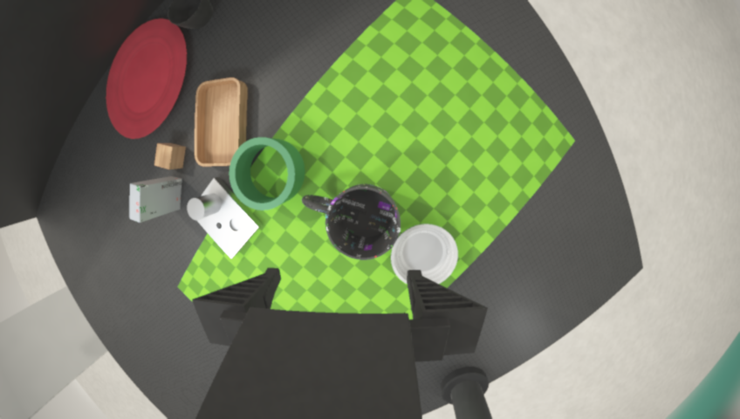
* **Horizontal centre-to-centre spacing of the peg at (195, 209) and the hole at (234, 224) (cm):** 4.9
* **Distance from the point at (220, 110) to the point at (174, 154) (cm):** 10.0
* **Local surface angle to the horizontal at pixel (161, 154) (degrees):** 0
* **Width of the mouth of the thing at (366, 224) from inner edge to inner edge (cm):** 8.1
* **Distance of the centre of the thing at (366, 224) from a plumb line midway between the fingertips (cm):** 1.0
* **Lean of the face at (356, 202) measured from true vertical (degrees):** 90
